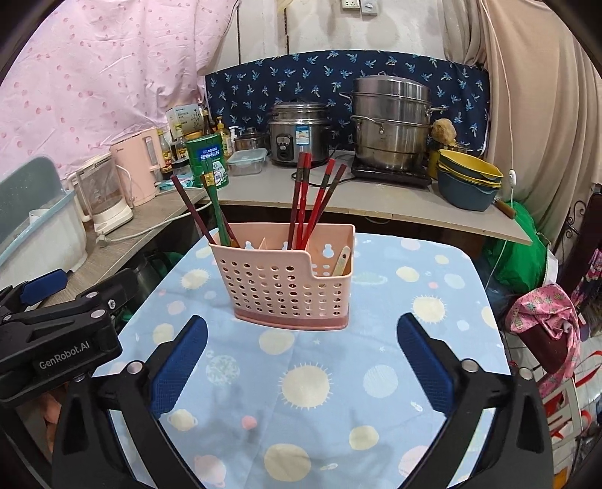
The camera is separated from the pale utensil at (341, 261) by 13 in.
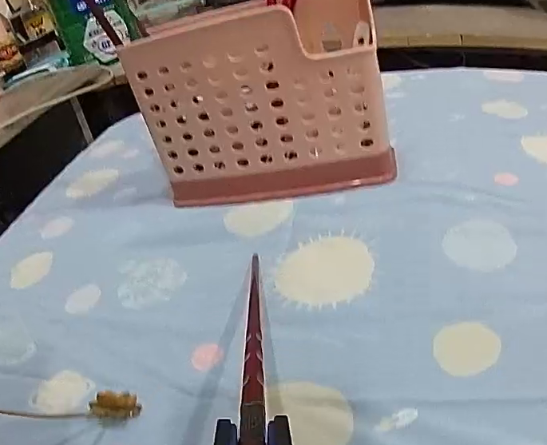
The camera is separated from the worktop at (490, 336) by 9 in.
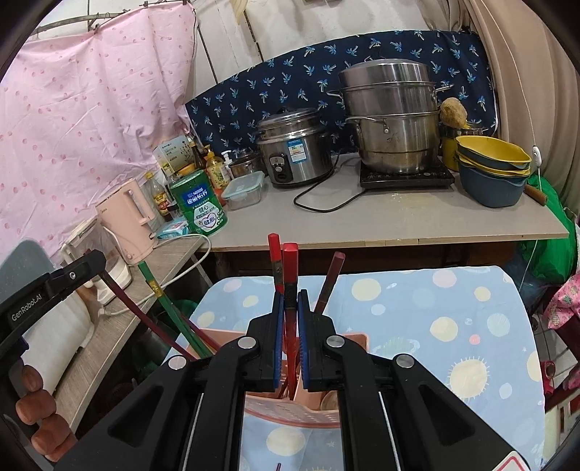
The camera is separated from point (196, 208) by 24 in.
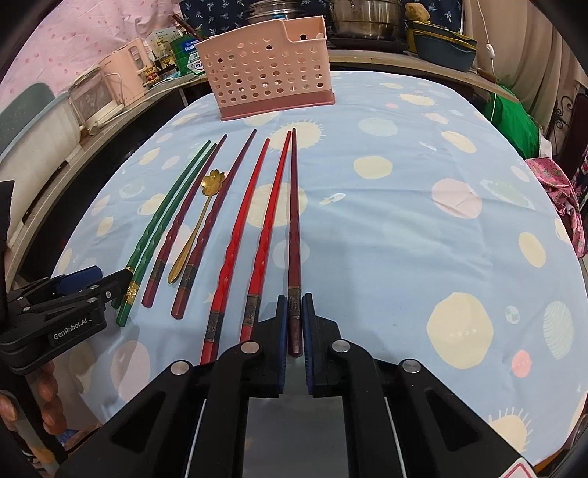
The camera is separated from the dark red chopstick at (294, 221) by 6 in.
